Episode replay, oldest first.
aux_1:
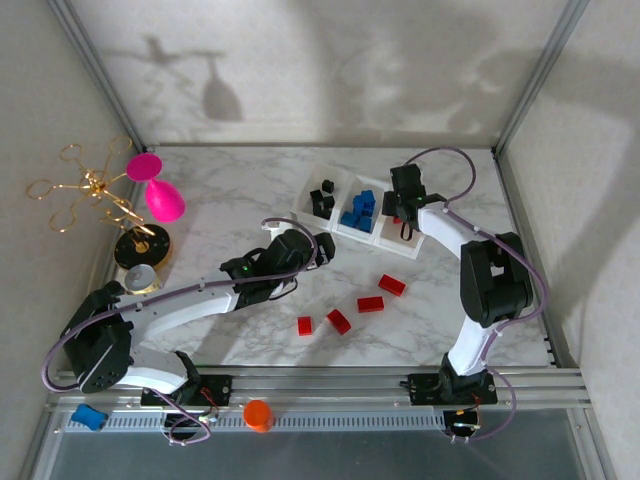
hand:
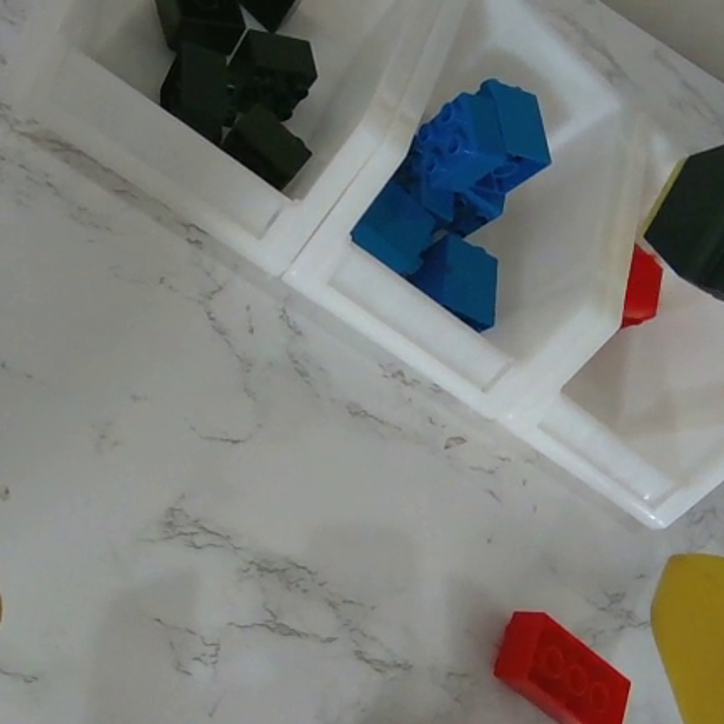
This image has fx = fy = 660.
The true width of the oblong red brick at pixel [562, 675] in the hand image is 3.5 cm.
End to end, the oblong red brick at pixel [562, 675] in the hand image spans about 6.6 cm.
